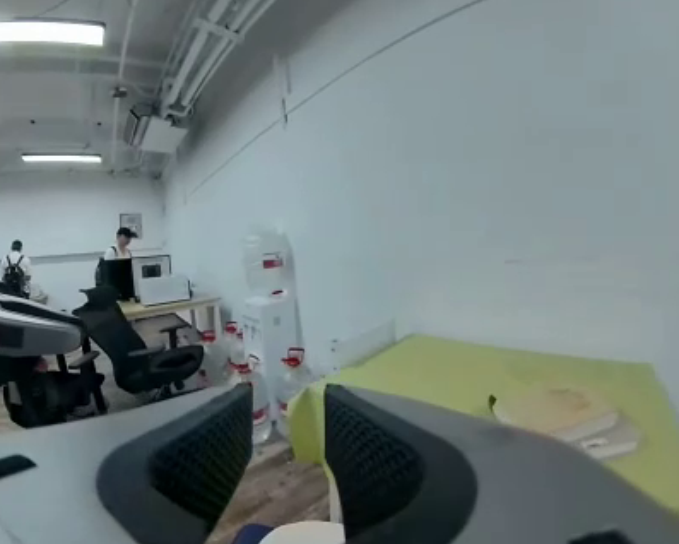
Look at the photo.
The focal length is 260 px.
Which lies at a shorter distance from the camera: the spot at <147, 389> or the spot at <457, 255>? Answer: The spot at <457, 255>
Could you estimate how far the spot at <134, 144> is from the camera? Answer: 2.98 meters
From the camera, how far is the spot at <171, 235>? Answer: 4.57 meters
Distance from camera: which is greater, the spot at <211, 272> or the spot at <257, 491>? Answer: The spot at <211, 272>
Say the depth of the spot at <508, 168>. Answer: 0.89 meters
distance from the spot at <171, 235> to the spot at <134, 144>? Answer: 2.05 meters
